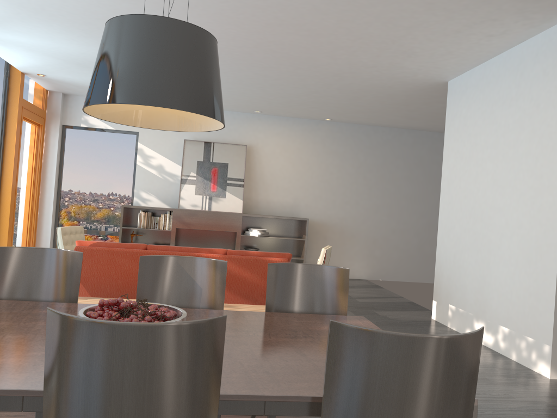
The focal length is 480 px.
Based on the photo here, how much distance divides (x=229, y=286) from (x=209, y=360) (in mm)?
3433

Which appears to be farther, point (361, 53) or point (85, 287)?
point (361, 53)

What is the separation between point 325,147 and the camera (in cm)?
975

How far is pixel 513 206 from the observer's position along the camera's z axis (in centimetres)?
482

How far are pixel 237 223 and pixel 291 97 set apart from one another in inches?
98.2

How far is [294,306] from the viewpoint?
2.80 metres

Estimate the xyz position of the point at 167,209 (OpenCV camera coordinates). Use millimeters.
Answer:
(-1994, 80, 8648)

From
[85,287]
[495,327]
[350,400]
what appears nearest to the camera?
[350,400]

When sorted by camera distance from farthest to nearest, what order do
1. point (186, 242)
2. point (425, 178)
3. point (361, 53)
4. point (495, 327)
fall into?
point (425, 178) > point (186, 242) > point (361, 53) > point (495, 327)

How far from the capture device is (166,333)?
3.93 feet

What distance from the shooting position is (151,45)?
175 cm

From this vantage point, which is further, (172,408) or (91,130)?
(91,130)

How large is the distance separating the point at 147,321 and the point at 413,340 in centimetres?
105

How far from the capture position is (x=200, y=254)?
15.1ft

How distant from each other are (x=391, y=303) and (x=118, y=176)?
5556 mm

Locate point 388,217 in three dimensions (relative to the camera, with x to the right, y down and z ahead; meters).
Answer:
(2.27, 0.27, 9.92)

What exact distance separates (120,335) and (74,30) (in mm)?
5280

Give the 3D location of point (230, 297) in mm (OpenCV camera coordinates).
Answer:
(-471, 905, 4715)

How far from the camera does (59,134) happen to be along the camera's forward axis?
8964mm

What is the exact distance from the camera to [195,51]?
1822 mm

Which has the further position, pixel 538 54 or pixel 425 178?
pixel 425 178

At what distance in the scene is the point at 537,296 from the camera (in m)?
4.38

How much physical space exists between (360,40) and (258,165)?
4682mm
